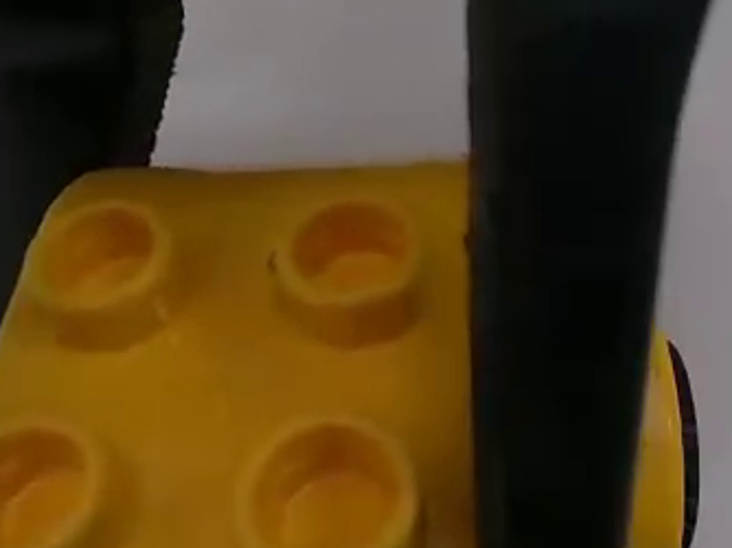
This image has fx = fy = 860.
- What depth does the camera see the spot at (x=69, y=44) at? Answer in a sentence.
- The camera sees the spot at (x=69, y=44) at a depth of 0.085 meters.
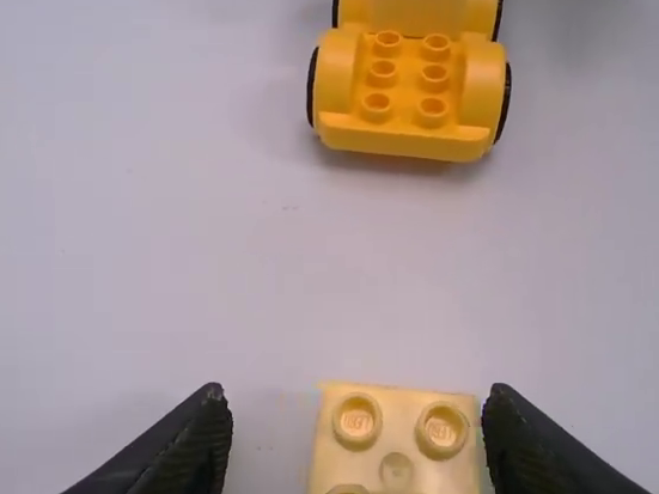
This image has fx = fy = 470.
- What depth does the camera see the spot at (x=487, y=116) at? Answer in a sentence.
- The camera sees the spot at (x=487, y=116) at a depth of 0.133 meters.
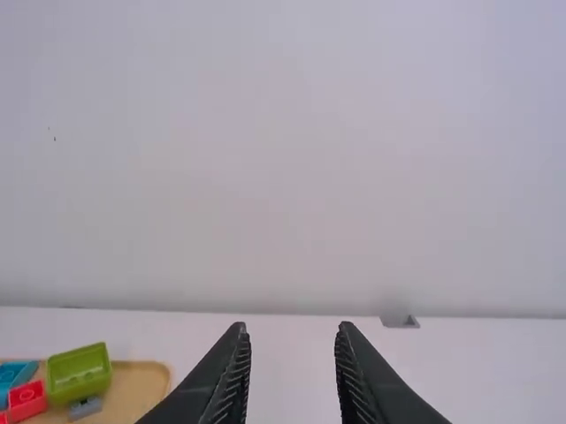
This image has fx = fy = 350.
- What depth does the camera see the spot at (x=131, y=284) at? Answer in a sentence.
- The camera sees the spot at (x=131, y=284) at a depth of 0.603 meters.
